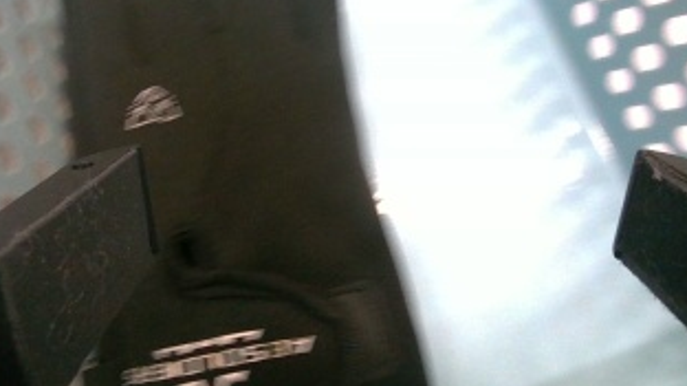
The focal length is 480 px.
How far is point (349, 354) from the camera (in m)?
0.140
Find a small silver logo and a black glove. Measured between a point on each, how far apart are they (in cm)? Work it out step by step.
Small silver logo: at (155, 106), depth ≈ 15.5 cm
Black glove: at (258, 347), depth ≈ 13.9 cm
Offset across the image ≈ 8.1 cm
Depth offset = 15.5 - 13.9 = 1.6 cm
Straight-line distance = sqrt(offset across the image^2 + depth offset^2) = sqrt(8.1^2 + 1.6^2) = 8.3 cm
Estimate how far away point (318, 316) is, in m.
0.142
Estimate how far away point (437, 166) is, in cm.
17.8
